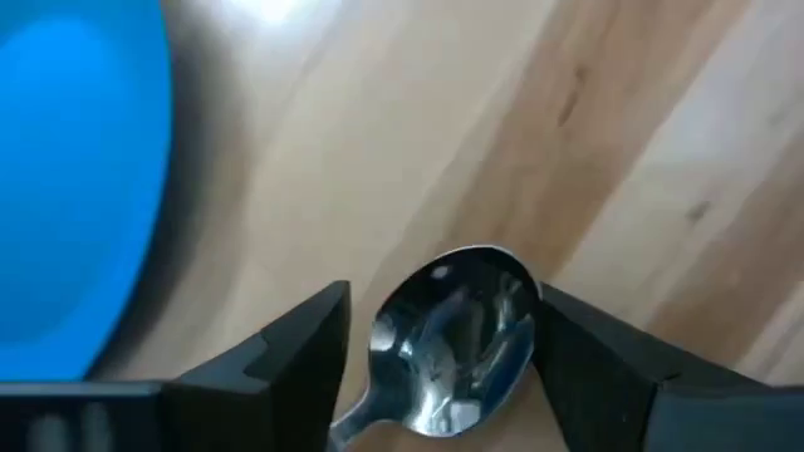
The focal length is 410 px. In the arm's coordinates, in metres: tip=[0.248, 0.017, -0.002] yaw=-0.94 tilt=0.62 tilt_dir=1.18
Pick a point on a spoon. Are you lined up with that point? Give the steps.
Spoon: pixel (455, 333)
Spot straight below the gripper: (442, 300)
Gap right in the picture ≈ 0.005 m
Gap up in the picture ≈ -0.009 m
Picture right, in the arm's axes = (cos(yaw), sin(yaw)) = (cos(-0.94), sin(-0.94)) = (0.590, -0.808)
Picture up, in the arm's axes = (-sin(yaw), cos(yaw)) = (0.808, 0.590)
Move = gap right × picture right + gap up × picture up = 0.005 × (0.590, -0.808) + (-0.009) × (0.808, 0.590) = (-0.004, -0.009) m
New position = tip + move = (0.248, 0.017) + (-0.004, -0.009) = (0.244, 0.008) m
Distance to move = √((-0.004)² + (-0.009)²) = 0.010 m
Lined up (within 0.02 m)? 0.010 < 0.02, so yes
